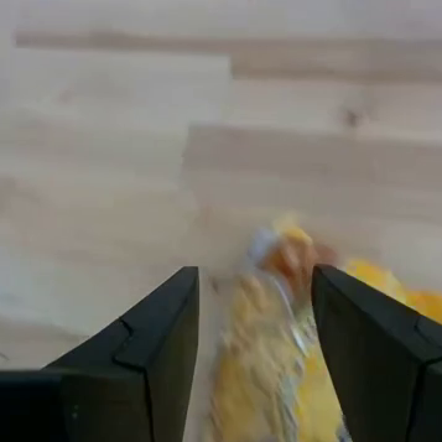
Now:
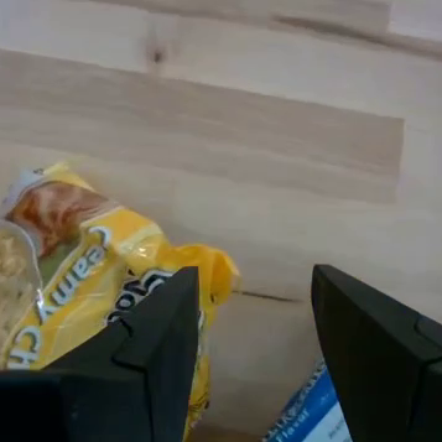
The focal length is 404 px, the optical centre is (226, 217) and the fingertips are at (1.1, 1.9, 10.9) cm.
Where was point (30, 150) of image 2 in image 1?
[252, 207]
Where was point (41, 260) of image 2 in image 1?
[292, 303]
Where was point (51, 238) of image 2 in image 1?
[299, 285]
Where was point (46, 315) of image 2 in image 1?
[305, 348]
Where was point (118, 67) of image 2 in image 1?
[319, 132]
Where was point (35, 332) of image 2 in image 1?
[295, 360]
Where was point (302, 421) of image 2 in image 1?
out of view
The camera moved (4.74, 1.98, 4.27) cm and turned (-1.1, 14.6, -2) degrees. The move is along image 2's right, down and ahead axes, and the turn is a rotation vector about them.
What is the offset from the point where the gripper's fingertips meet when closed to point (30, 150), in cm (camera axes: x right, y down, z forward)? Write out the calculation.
In image 1: (252, 207)
Lens distortion: small
Without the rotation = (252, 207) rotated by (1.1, -14.6, 2) degrees = (149, 198)
Shift in x = 149 - 30 = 119 px
Pixels from centre = 149 - 226 = -77 px
Depth = (focal length * move right - pixels from centre * move ahead) / shift = (404 * 4.74 - (-77) * 4.27) / 119 = (1914.96 - (-328.79)) / 119 = 2243.75 / 119 = 18.9 cm
Right of the camera = (x - centre x) * depth / focal length = (30 - 226) * 18.9 / 404 = -9.2 cm
Down from the camera = (y - centre y) * depth / focal length = (150 - 217) * 18.9 / 404 = -3.1 cm
From the fingertips = (right, down, depth) - fingertips = (-9.2, -3.1, 18.9) - (1.1, 1.9, 10.9) = (-10.3, -5.0, 8.0) cm
Would the fingertips close on that exact spot? no
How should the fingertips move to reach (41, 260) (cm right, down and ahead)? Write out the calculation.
In image 1: (292, 303)
Lens distortion: small
Without the rotation = (292, 303) rotated by (1.1, -14.6, 2) degrees = (185, 295)
Shift in x = 185 - 41 = 144 px
Pixels from centre = 185 - 226 = -41 px
Depth = (focal length * move right - pixels from centre * move ahead) / shift = (404 * 4.74 - (-41) * 4.27) / 144 = (1914.96 - (-175.07)) / 144 = 2090.03 / 144 = 14.5 cm
Right of the camera = (x - centre x) * depth / focal length = (41 - 226) * 14.5 / 404 = -6.6 cm
Down from the camera = (y - centre y) * depth / focal length = (260 - 217) * 14.5 / 404 = 1.5 cm
From the fingertips = (right, down, depth) - fingertips = (-6.6, 1.5, 14.5) - (1.1, 1.9, 10.9) = (-7.7, -0.4, 3.6) cm
Would the fingertips close on that exact spot? no
